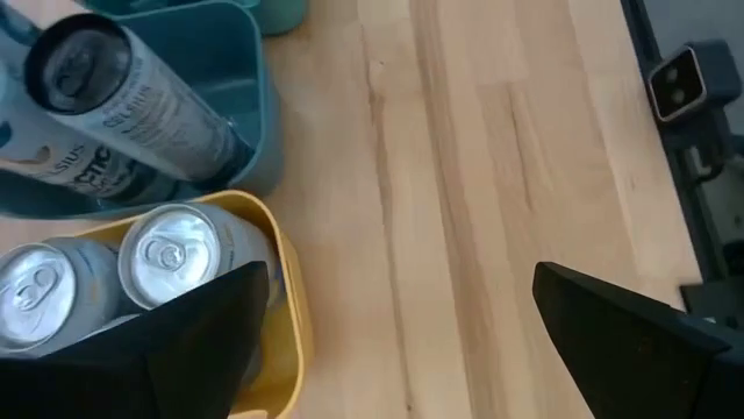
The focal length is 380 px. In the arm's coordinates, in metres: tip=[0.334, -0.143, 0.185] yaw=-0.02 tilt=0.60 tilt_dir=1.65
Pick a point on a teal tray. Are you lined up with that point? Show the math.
Teal tray: at (217, 64)
Where the gripper would land, going straight down: (406, 298)
Error right in the image: about -0.159 m
Error up in the image: about 0.199 m
Image right, in the arm's axes = (cos(yaw), sin(yaw)) = (cos(-0.02), sin(-0.02)) = (1.000, -0.020)
Image up, in the arm's axes = (-sin(yaw), cos(yaw)) = (0.020, 1.000)
Move = error right * image right + error up * image up = -0.159 * (1.000, -0.020) + 0.199 * (0.020, 1.000) = (-0.155, 0.202) m
Goal = tip + move = (0.334, -0.143) + (-0.155, 0.202) = (0.179, 0.059) m
Distance to move = sqrt((-0.155)^2 + 0.202^2) = 0.255 m
Lined up (within 0.02 m)? 0.255 >= 0.02, so no
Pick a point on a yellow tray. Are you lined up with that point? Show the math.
Yellow tray: at (270, 396)
Where the gripper would land, going straight down: (406, 298)
Error right in the image: about -0.102 m
Error up in the image: about -0.071 m
Image right, in the arm's axes = (cos(yaw), sin(yaw)) = (cos(-0.02), sin(-0.02)) = (1.000, -0.020)
Image up, in the arm's axes = (-sin(yaw), cos(yaw)) = (0.020, 1.000)
Move = error right * image right + error up * image up = -0.102 * (1.000, -0.020) + (-0.071) * (0.020, 1.000) = (-0.103, -0.069) m
Goal = tip + move = (0.334, -0.143) + (-0.103, -0.069) = (0.231, -0.212) m
Distance to move = sqrt((-0.103)^2 + (-0.069)^2) = 0.124 m
Lined up (within 0.02 m)? 0.124 >= 0.02, so no
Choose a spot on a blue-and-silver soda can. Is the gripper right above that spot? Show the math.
Blue-and-silver soda can: at (101, 83)
Where the gripper would land, going straight down: (406, 298)
Error right in the image: about -0.144 m
Error up in the image: about 0.097 m
Image right, in the arm's axes = (cos(yaw), sin(yaw)) = (cos(-0.02), sin(-0.02)) = (1.000, -0.020)
Image up, in the arm's axes = (-sin(yaw), cos(yaw)) = (0.020, 1.000)
Move = error right * image right + error up * image up = -0.144 * (1.000, -0.020) + 0.097 * (0.020, 1.000) = (-0.142, 0.100) m
Goal = tip + move = (0.334, -0.143) + (-0.142, 0.100) = (0.192, -0.043) m
Distance to move = sqrt((-0.142)^2 + 0.100^2) = 0.174 m
Lined up (within 0.02 m)? 0.174 >= 0.02, so no
